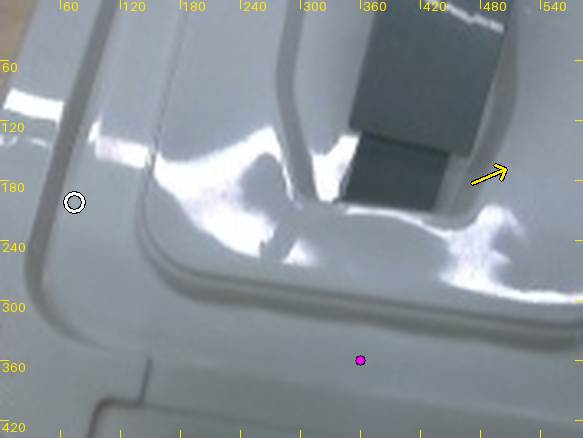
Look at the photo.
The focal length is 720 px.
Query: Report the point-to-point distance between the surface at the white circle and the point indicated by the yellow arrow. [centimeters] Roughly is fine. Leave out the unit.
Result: 9
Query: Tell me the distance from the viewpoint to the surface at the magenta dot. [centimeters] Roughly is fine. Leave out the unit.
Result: 14
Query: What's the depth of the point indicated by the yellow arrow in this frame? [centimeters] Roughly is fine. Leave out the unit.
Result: 15
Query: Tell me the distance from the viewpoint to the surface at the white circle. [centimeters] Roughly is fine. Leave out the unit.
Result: 15
